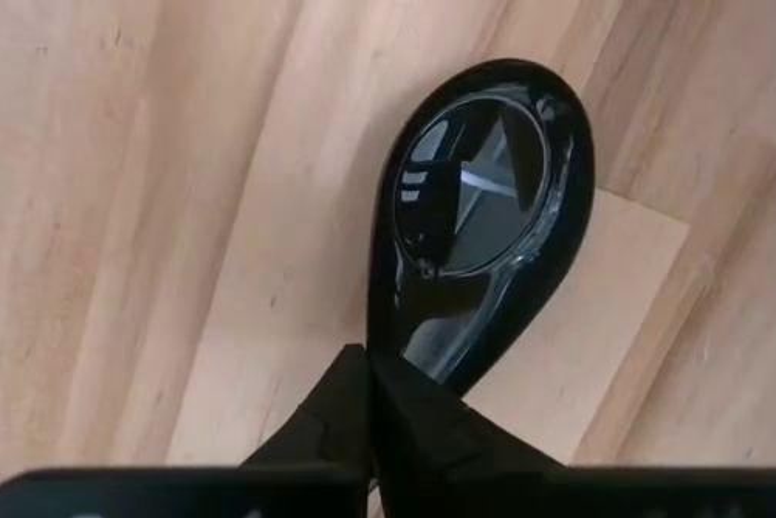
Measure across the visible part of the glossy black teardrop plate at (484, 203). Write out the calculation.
Physical size ≈ 4.8 cm
Opposite edges: (383, 173), (570, 263)
Size in the image = √((570 - 383)² + (263 - 173)²) = 208 px
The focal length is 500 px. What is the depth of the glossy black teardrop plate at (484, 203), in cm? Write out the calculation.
Distance = focal length × physical size / size in the image = 500 × 4.8 / 208 = 11.5 cm
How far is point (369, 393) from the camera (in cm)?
8.2
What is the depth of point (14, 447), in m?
0.112
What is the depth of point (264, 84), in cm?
10.0
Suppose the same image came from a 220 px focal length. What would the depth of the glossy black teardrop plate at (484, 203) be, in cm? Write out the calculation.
Distance = focal length × physical size / size in the image = 220 × 4.8 / 208 = 5.1 cm
